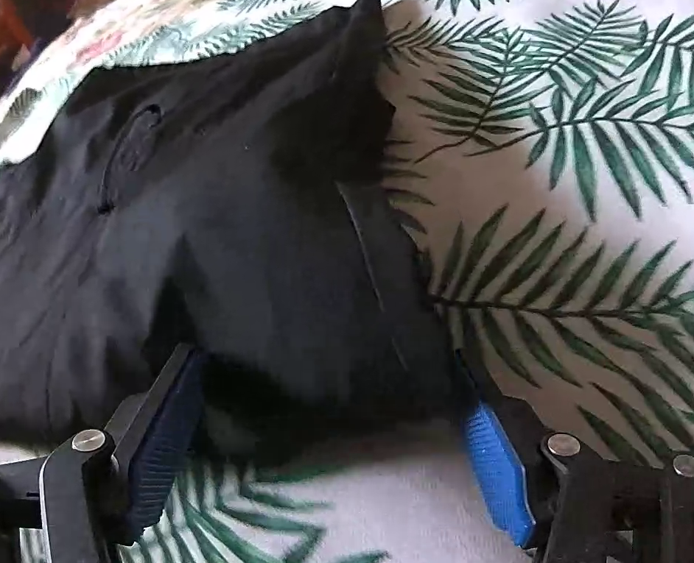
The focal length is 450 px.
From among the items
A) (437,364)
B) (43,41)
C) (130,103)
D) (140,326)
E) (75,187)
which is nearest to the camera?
(437,364)

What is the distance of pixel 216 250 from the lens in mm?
118

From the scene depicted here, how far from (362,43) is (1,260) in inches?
10.11

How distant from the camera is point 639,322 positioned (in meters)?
0.116

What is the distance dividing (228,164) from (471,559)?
13.0 cm

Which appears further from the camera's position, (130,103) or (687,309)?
(130,103)

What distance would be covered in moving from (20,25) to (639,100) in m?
1.538

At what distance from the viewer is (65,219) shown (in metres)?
0.208

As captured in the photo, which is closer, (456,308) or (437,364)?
(437,364)

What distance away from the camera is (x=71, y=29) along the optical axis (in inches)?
40.16

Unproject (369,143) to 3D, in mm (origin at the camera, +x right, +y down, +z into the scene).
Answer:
(10, -61, 197)

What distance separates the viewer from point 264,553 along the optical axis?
108 mm

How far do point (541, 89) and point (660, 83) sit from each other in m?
0.063

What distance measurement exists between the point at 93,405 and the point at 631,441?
6.25 inches

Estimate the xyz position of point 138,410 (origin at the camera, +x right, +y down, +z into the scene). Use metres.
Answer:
(-0.043, 0.028, 0.085)

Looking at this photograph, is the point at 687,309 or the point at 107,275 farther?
the point at 107,275

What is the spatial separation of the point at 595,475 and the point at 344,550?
6.7 cm

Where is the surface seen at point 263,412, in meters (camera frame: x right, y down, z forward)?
(-0.023, 0.037, 0.121)

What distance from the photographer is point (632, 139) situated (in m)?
0.155

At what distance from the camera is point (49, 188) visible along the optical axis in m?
0.248

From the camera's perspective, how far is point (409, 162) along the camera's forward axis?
199 millimetres

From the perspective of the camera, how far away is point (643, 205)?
0.451 ft

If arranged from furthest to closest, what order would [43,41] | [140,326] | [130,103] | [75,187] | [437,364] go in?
[43,41]
[130,103]
[75,187]
[140,326]
[437,364]
